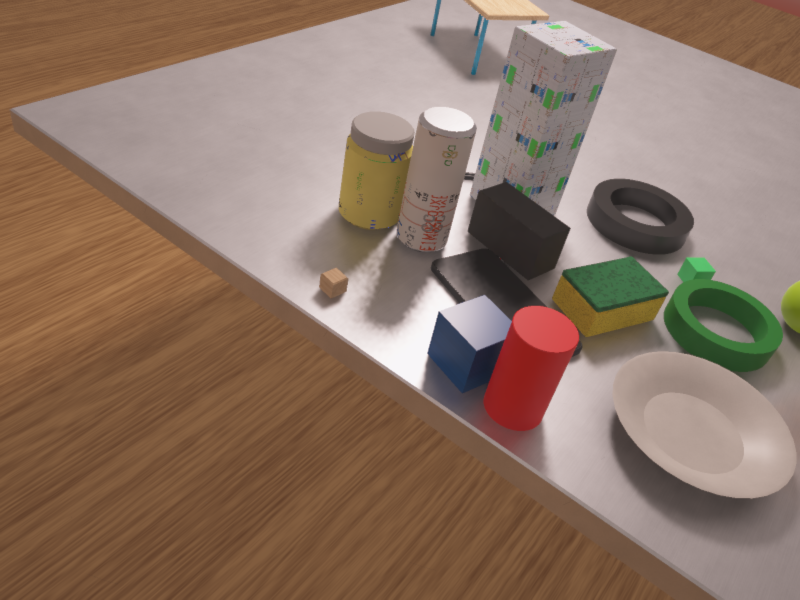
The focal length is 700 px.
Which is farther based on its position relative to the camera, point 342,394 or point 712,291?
point 342,394

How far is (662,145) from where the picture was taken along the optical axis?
38.37 inches

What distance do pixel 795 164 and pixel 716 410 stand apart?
58.5 centimetres

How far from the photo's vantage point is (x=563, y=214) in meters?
0.79

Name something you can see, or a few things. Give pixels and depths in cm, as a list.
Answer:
- block (333, 283): 60.9 cm
- plate (704, 424): 57.4 cm

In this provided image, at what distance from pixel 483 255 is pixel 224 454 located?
755 mm

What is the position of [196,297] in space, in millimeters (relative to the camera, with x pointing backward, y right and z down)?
(-1540, -448, -6)

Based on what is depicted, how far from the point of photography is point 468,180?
815mm

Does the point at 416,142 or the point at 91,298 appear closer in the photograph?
the point at 416,142

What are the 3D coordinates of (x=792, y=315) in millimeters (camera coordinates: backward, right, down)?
(-678, 381, 15)

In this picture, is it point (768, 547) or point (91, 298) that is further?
point (91, 298)

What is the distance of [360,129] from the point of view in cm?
64.9

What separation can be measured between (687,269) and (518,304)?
207mm

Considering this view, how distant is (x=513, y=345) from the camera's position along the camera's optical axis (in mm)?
500

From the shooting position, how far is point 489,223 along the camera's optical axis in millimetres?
704

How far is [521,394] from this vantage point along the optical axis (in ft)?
1.69

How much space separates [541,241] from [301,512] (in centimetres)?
73.9

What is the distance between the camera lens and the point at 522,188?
72.0 centimetres
